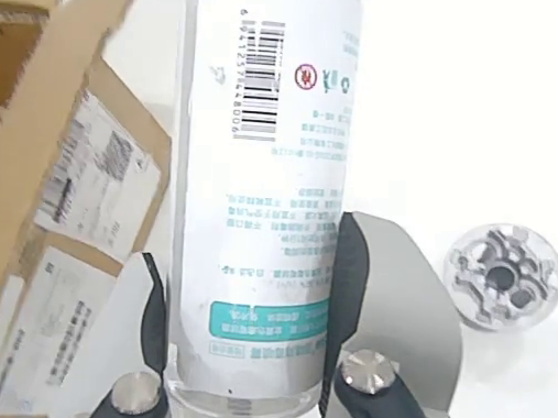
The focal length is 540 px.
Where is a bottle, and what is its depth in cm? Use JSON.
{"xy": [270, 17], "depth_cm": 9.4}
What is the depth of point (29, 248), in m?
0.276
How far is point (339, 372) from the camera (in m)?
0.084
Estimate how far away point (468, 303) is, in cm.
27.5
